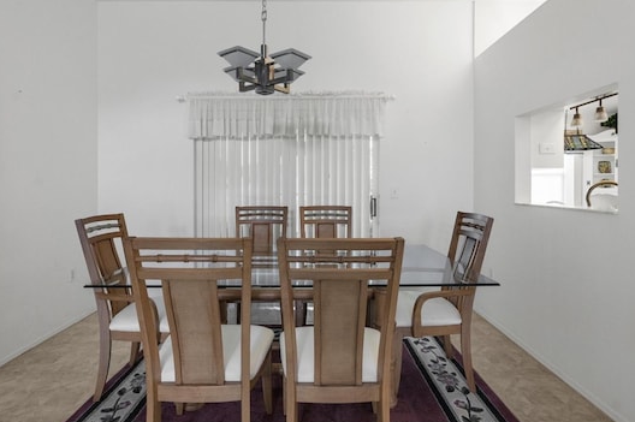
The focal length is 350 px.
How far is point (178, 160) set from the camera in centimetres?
351

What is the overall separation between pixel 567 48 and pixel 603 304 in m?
1.54

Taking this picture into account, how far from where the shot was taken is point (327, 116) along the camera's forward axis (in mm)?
3430

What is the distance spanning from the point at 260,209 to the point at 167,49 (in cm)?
194

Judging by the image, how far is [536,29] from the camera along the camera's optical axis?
2471 millimetres

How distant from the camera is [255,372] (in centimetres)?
151

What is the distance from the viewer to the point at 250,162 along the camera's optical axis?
3481 millimetres

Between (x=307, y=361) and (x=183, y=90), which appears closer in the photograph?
(x=307, y=361)

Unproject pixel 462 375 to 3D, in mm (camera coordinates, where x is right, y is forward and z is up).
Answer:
(903, 2267, -1022)

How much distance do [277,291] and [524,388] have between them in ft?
5.33

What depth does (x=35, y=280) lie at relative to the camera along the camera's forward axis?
2.71 m

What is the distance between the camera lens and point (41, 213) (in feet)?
9.04

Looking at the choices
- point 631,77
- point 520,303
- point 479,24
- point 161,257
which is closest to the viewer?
point 161,257

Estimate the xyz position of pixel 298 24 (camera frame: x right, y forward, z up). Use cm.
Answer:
(-19, 343, 186)

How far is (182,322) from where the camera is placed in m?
1.34

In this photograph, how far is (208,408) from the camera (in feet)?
6.30

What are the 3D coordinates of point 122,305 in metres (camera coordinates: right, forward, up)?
(-1.13, 2.06, -0.55)

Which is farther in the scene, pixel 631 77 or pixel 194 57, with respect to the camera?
pixel 194 57

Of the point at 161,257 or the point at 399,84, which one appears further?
the point at 399,84

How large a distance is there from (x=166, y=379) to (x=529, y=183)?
2801 mm

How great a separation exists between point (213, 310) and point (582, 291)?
83.5 inches

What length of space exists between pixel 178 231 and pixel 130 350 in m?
1.26

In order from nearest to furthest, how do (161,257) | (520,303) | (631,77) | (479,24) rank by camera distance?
(161,257)
(631,77)
(520,303)
(479,24)
